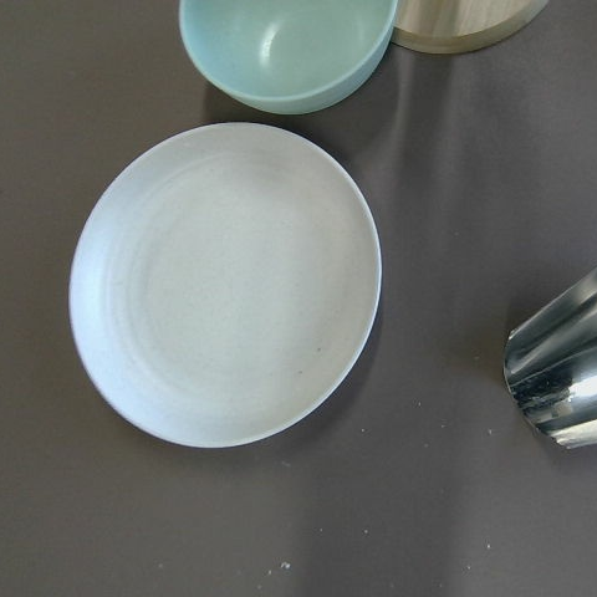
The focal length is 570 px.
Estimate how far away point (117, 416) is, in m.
0.38
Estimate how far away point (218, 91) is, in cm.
40.5
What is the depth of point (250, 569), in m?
0.34
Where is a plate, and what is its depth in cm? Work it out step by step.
Location: (226, 268)
Opposite edges: (107, 401), (341, 167)
Size in the image = sqrt((341 - 107)**2 + (401 - 167)**2) = 331 px
True size ~ 20.4 cm
Distance = focal length * true size / size in the image = 570 * 20.4 / 331 = 35.1 cm
